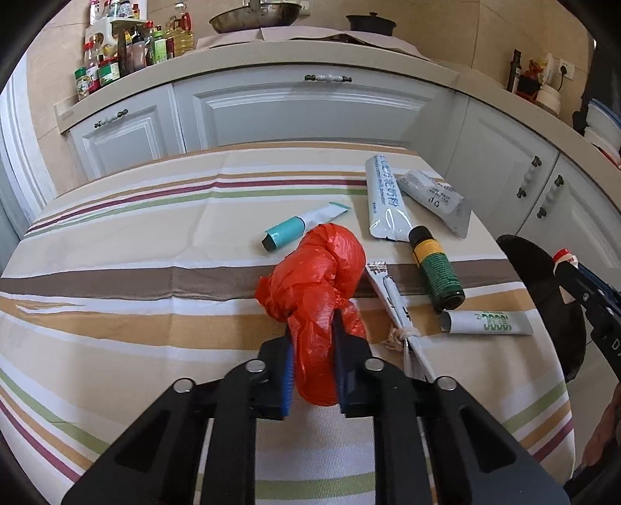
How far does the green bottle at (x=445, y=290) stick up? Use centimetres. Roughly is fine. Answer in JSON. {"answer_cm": 2}
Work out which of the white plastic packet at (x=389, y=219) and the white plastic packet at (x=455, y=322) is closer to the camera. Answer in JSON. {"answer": "white plastic packet at (x=455, y=322)"}
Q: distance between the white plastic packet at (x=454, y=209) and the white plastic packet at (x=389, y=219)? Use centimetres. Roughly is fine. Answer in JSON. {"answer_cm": 7}
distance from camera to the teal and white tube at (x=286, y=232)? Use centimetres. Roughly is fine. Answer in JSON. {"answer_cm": 17}
